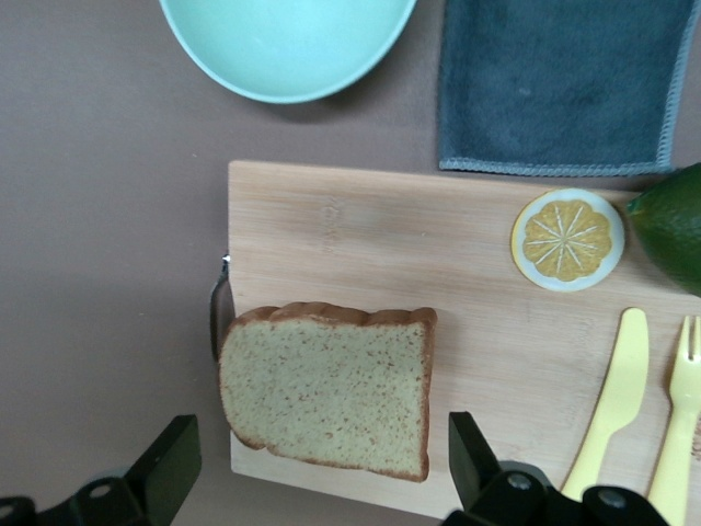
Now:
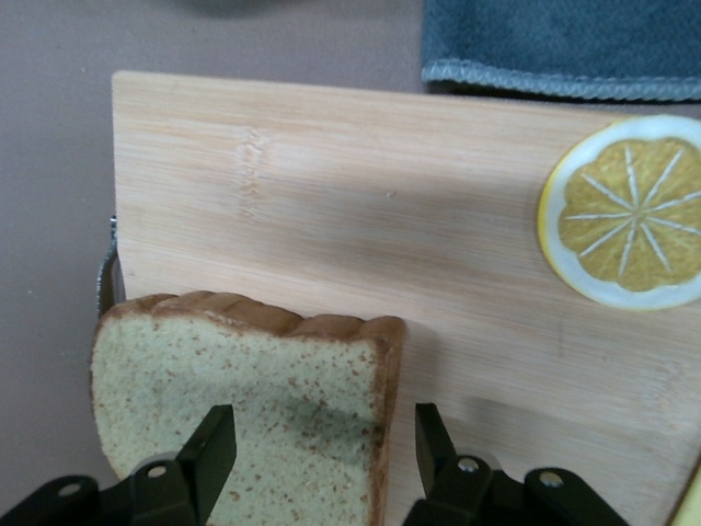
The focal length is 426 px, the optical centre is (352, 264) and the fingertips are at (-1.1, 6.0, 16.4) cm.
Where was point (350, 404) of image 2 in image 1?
[408, 363]
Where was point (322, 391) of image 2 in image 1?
[390, 357]
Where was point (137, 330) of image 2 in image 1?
[258, 332]
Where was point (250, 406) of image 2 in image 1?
[341, 372]
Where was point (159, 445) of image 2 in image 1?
[272, 409]
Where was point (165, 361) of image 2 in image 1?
[279, 350]
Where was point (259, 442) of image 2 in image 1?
[347, 396]
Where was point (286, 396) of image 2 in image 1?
[366, 363]
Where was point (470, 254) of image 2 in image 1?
[473, 267]
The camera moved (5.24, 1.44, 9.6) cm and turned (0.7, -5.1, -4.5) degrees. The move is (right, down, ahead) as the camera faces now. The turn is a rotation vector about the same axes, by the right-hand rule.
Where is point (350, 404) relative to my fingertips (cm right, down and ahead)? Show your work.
In image 1: (408, 363)
Lens distortion: small
With the camera's turn undone = (408, 363) rotated by (-0.7, 5.1, 4.5) degrees = (439, 376)
Disparity in x = 439 - 350 = 89 px
Pixels from centre = 439 - 352 = 87 px
Depth = (focal length × move right - pixels from centre × move ahead) / disparity = (426 × 5.24 - 87 × 9.6) / 89 = (2232.24 - 835.2) / 89 = 1397.04 / 89 = 15.7 cm
Right of the camera = (x - centre x) × depth / focal length = (350 - 352) × 15.7 / 426 = -0.1 cm
Down from the camera = (y - centre y) × depth / focal length = (404 - 264) × 15.7 / 426 = 5.2 cm
From the fingertips = (right, down, depth) - fingertips = (-0.1, 5.2, 15.7) - (-1.1, 6.0, 16.4) = (1.0, -0.8, -0.7) cm
Between the fingers? yes
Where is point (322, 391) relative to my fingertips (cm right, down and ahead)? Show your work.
In image 1: (390, 357)
Lens distortion: small
With the camera's turn undone = (390, 357) rotated by (-0.7, 5.1, 4.5) degrees = (421, 368)
Disparity in x = 421 - 322 = 99 px
Pixels from centre = 421 - 352 = 69 px
Depth = (focal length × move right - pixels from centre × move ahead) / disparity = (426 × 5.24 - 69 × 9.6) / 99 = (2232.24 - 662.4) / 99 = 1569.84 / 99 = 15.9 cm
Right of the camera = (x - centre x) × depth / focal length = (322 - 352) × 15.9 / 426 = -1.1 cm
Down from the camera = (y - centre y) × depth / focal length = (391 - 264) × 15.9 / 426 = 4.7 cm
From the fingertips = (right, down, depth) - fingertips = (-1.1, 4.7, 15.9) - (-1.1, 6.0, 16.4) = (0.0, -1.3, -0.5) cm
Between the fingers? maybe
